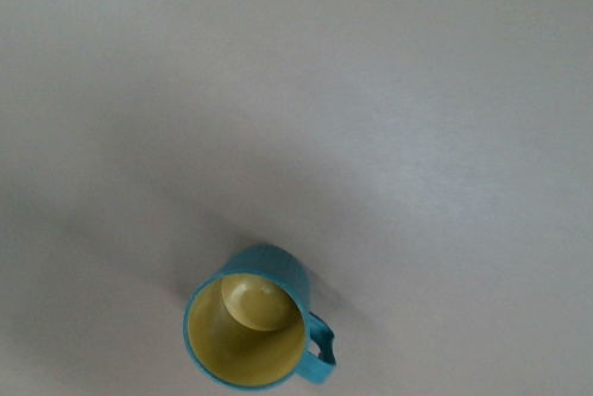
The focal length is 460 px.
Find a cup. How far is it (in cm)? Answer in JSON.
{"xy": [250, 325], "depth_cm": 39.2}
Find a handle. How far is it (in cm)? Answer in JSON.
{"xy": [314, 369], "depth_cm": 33.3}
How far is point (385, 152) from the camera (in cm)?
34.9
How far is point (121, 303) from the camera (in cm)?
40.6
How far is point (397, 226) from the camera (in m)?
0.361
